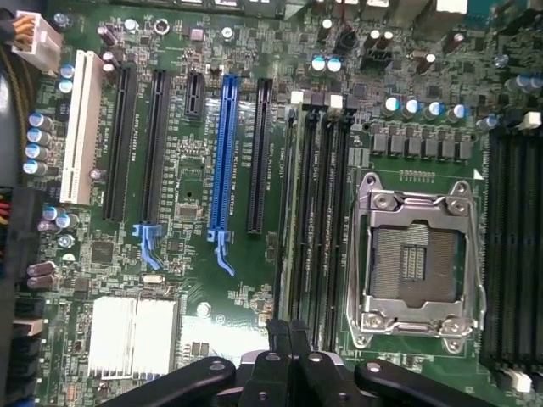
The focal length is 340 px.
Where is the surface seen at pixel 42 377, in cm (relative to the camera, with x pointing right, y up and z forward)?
(-13.1, -9.8, 18.9)

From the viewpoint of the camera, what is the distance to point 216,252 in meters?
0.18

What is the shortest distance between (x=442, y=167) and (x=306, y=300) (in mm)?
115

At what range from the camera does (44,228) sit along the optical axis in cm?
18.2

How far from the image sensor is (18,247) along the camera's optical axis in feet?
0.57

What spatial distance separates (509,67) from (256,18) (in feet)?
0.53

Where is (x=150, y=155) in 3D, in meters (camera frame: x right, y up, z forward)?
(-0.070, 0.030, 0.194)

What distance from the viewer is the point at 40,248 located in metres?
0.19

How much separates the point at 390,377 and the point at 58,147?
0.21 meters

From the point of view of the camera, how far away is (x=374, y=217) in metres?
0.19

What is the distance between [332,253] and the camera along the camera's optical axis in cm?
19.6

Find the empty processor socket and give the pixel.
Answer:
(416, 254)

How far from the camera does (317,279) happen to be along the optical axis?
0.20 m

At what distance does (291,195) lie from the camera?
0.20 m

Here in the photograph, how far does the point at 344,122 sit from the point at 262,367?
144mm
